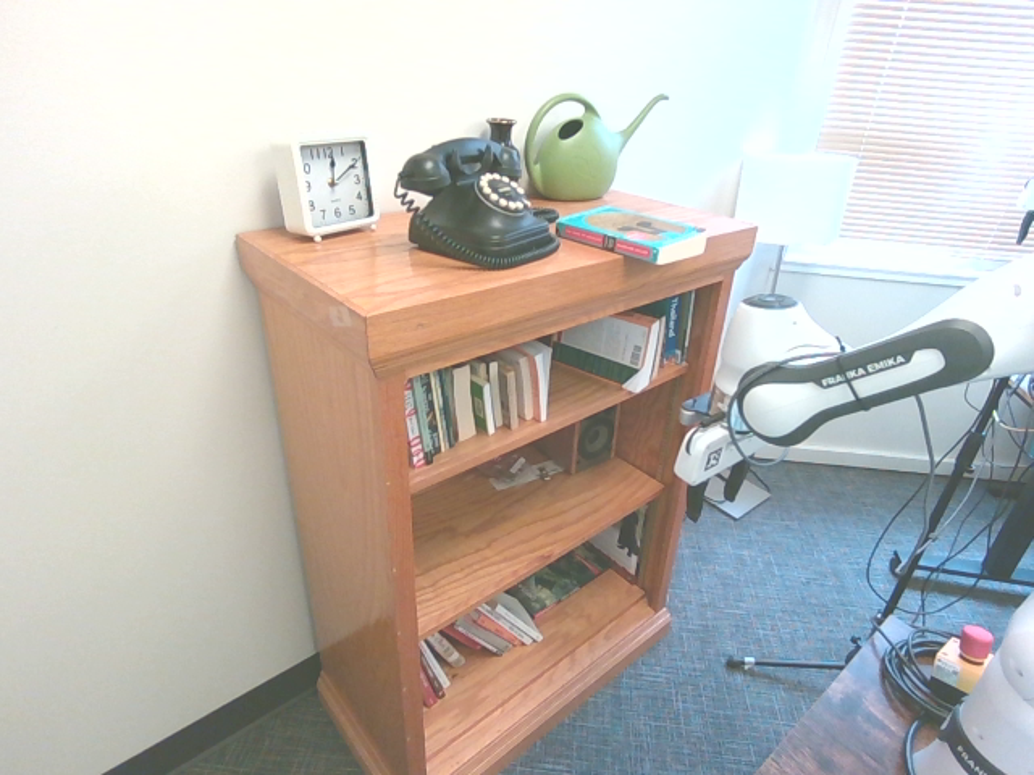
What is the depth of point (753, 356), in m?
0.815
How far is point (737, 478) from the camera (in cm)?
99.2
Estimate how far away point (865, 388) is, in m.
0.659
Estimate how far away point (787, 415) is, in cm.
71.1
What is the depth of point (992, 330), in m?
0.592
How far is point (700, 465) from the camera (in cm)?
87.2
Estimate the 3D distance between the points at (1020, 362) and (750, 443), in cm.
37.7
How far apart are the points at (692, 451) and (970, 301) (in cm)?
35.9
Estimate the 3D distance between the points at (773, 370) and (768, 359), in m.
0.097
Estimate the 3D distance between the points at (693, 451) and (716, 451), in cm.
4.6
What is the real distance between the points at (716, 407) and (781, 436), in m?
0.156
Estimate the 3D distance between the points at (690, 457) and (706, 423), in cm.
5.0
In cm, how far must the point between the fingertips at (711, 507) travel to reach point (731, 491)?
4.2
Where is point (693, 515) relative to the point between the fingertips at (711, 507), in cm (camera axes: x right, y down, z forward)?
-3.7, 0.5, -3.5
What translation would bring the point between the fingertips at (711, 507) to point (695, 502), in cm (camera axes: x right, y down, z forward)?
-3.9, -1.7, -5.2
